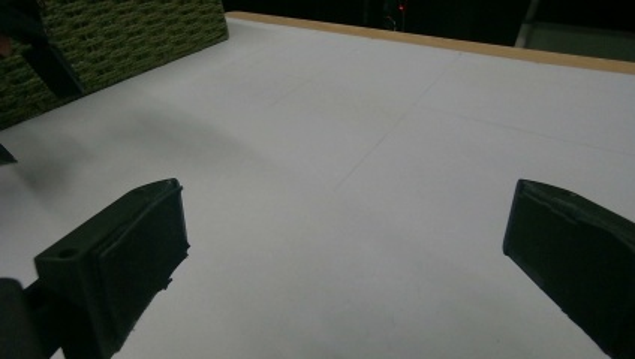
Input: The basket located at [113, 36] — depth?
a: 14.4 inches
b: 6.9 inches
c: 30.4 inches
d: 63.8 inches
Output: a
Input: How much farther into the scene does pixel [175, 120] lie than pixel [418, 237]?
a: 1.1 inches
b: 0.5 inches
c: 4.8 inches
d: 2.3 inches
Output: c
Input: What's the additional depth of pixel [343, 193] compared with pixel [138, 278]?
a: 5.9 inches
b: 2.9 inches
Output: a
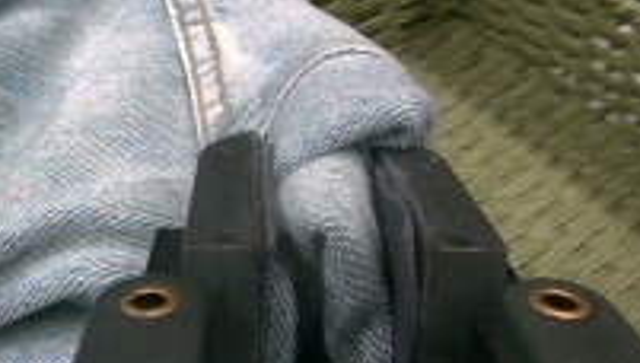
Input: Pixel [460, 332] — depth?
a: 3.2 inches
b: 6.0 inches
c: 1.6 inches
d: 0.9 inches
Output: a
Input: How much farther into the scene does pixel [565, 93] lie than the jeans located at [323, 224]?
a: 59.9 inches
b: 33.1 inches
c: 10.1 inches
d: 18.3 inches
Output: c
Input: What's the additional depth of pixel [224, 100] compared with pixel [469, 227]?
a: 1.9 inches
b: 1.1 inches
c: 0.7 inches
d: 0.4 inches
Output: a
